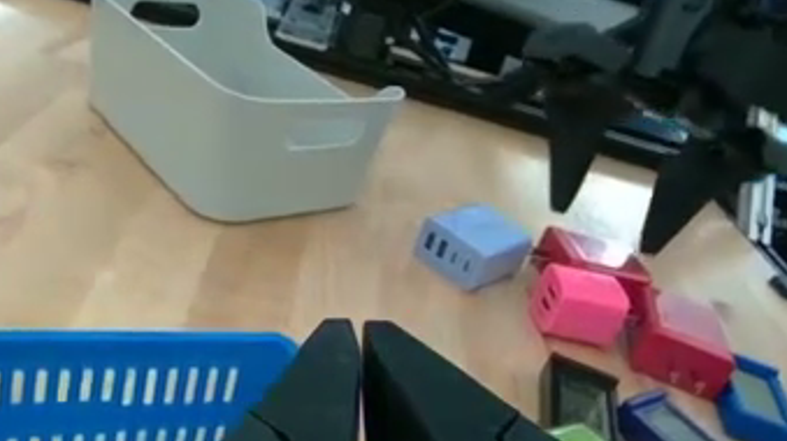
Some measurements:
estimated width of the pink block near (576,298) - 0.051 m.
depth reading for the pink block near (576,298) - 0.408 m.
